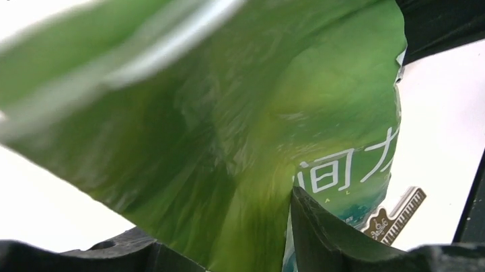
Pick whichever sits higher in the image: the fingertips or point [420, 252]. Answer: the fingertips
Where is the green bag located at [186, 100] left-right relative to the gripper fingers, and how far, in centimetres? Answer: left: 1.6
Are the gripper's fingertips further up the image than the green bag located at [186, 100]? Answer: no
